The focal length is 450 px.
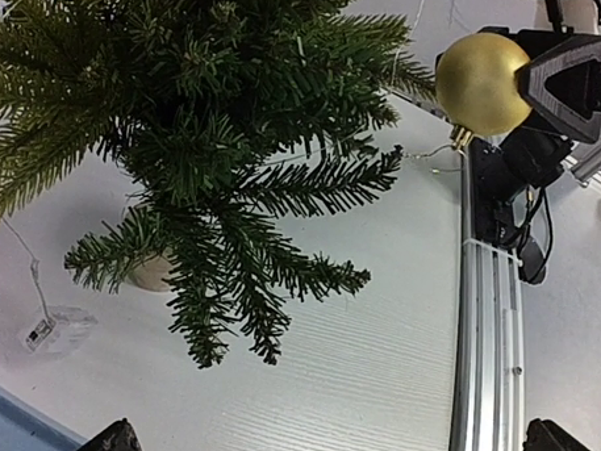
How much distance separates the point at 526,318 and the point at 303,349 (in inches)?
12.72

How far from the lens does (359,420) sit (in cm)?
40.8

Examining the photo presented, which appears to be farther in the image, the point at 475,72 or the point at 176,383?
the point at 176,383

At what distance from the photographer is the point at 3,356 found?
1.061ft

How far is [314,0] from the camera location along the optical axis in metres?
0.164

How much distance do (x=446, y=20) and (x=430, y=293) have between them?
0.415m

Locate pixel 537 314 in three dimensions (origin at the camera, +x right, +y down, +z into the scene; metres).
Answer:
(0.326, 0.126, 0.553)

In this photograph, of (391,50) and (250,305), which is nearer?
(391,50)

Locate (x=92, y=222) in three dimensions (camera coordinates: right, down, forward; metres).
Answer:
(-0.207, -0.002, 0.416)

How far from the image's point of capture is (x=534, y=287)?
1.897 ft

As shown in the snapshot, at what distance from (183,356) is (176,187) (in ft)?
0.858

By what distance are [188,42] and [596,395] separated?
676 millimetres

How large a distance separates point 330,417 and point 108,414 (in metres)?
0.204

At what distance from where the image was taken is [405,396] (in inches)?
17.16

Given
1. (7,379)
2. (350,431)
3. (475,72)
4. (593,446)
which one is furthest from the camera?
(593,446)

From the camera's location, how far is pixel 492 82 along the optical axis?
197 mm

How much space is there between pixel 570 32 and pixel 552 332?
1.502 feet

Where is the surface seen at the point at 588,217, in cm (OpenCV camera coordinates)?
(54.2, -1.4, 72.6)

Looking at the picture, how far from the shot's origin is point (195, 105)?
156 millimetres

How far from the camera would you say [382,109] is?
19.9 centimetres

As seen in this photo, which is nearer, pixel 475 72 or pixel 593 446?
pixel 475 72

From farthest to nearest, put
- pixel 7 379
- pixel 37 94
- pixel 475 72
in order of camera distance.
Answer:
pixel 7 379
pixel 475 72
pixel 37 94

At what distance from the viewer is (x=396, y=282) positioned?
1.661 feet
